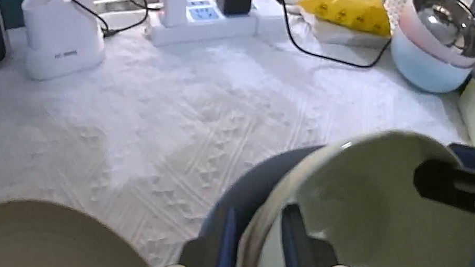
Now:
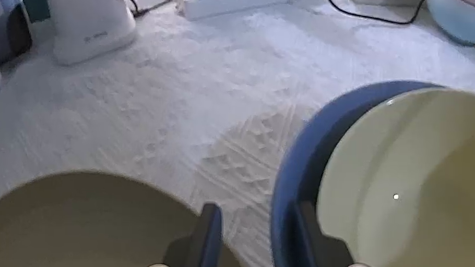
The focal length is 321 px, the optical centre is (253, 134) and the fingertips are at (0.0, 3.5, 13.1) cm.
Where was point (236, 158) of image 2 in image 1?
[181, 194]
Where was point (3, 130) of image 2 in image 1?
out of view
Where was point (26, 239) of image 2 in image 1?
out of view
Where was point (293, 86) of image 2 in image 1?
[243, 126]
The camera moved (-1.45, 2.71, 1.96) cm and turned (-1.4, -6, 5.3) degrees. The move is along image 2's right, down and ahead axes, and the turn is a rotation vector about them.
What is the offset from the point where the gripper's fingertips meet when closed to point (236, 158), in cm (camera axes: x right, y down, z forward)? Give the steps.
Match in image 1: (181, 194)
Lens distortion: small
With the camera's turn undone = (181, 194) rotated by (1.4, 6, -5.3) degrees = (221, 190)
Parallax in y = 190 - 158 = 32 px
Pixels from centre = 190 - 134 = 56 px
Depth = (focal length * move down - pixels from centre * move ahead) / parallax = (321 * 2.71 - 56 * 1.96) / 32 = (869.91 - 109.76) / 32 = 760.15 / 32 = 23.8 cm
Right of the camera = (x - centre x) * depth / focal length = (236 - 253) * 23.8 / 321 = -1.3 cm
Down from the camera = (y - centre y) * depth / focal length = (158 - 134) * 23.8 / 321 = 1.8 cm
From the fingertips = (right, down, depth) - fingertips = (-1.3, 1.8, 23.8) - (0.0, 3.5, 13.1) = (-1.3, -1.7, 10.7) cm
If I closed now, would that point be between the fingertips? no
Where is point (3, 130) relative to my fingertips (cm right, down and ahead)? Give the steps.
Match in image 1: out of view, so can't triangulate
Depth: about 23.5 cm
Right of the camera: about -23.6 cm
Down from the camera: about -0.4 cm
From the fingertips = (right, down, depth) - fingertips = (-23.6, -0.4, 23.5) - (0.0, 3.5, 13.1) = (-23.6, -3.9, 10.4) cm
If I closed now, would that point be between the fingertips? no
